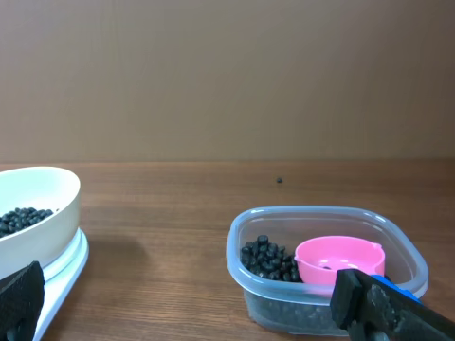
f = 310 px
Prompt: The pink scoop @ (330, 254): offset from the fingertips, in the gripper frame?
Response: 13.3 centimeters to the right, then 12.9 centimeters down, then 16.8 centimeters forward.

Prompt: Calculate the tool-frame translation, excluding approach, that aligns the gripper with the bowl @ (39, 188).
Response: 20.4 centimeters to the left, then 11.8 centimeters down.

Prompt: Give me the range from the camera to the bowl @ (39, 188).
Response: 40.3 centimeters.

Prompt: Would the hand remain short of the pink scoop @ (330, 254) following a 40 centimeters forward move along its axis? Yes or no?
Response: No.

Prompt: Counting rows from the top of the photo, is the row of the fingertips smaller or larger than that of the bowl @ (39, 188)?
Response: Larger.

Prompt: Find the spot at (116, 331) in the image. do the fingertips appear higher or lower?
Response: Higher.

